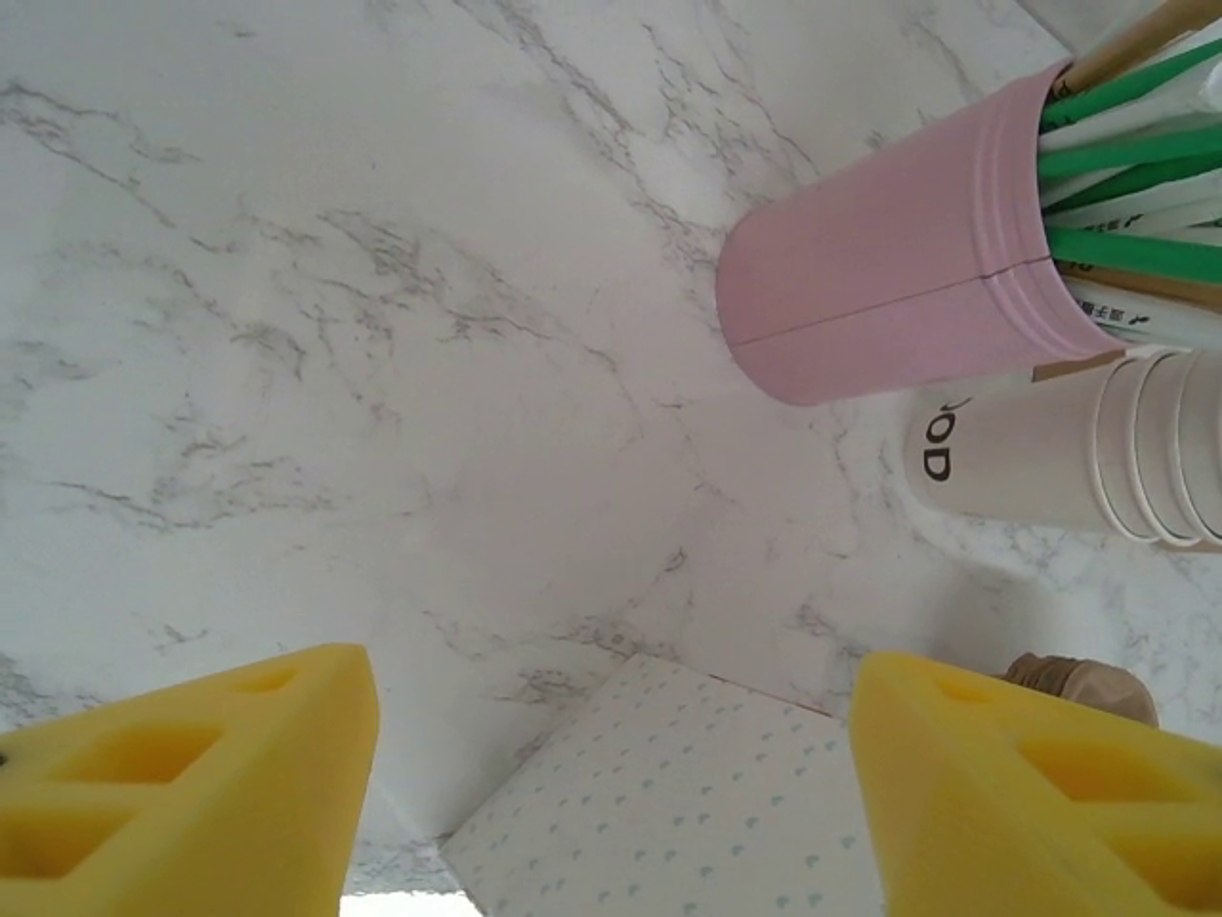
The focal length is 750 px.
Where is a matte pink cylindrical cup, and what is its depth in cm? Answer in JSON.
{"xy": [905, 272], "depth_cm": 27.1}
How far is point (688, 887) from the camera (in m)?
0.197
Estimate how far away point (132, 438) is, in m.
0.237
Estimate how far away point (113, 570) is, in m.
0.232
